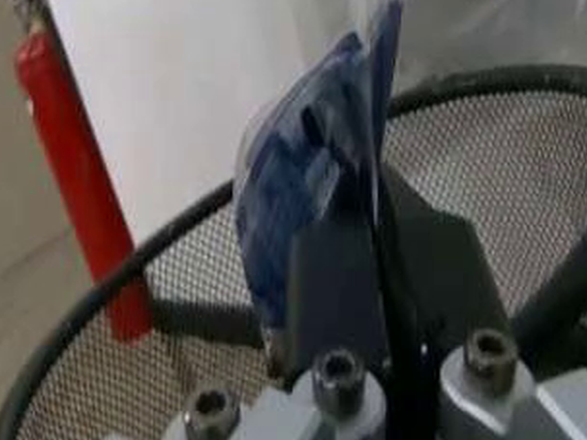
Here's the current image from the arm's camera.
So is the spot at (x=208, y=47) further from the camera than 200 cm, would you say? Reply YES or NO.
NO
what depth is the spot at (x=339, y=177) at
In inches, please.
5.2 in
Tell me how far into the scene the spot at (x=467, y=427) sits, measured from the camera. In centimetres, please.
8.9 cm
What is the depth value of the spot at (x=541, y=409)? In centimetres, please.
7.9 cm
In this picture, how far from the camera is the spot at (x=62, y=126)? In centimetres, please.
103.6 cm
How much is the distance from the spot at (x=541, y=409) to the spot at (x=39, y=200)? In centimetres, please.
218.8 cm
